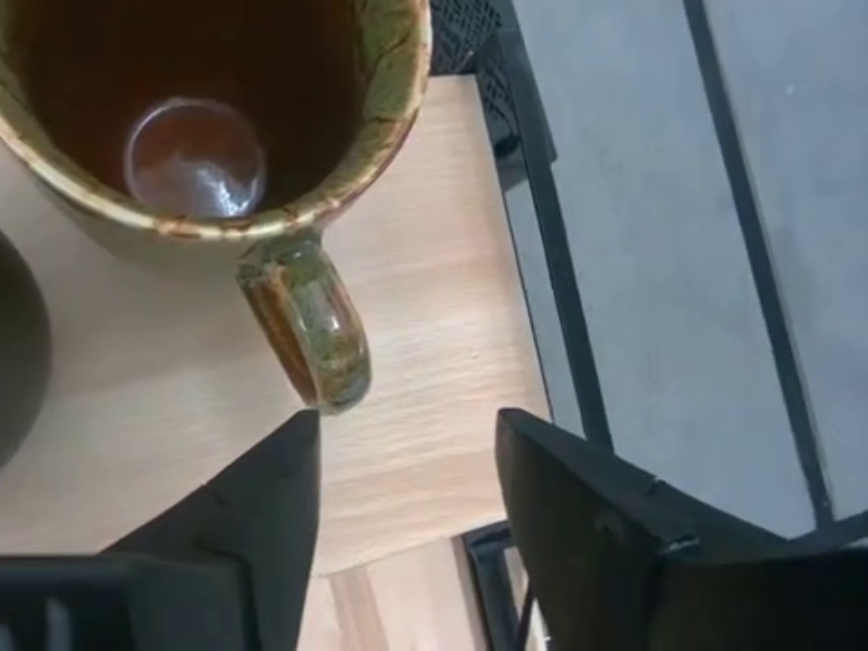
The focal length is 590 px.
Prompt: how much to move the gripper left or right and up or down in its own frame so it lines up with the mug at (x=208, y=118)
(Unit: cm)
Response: 6.8 centimeters to the left / 5.2 centimeters up

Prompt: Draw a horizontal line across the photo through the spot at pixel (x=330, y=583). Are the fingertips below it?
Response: no

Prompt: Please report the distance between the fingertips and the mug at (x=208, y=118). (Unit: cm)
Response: 17.4 centimeters

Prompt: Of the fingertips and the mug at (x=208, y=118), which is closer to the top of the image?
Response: the mug at (x=208, y=118)

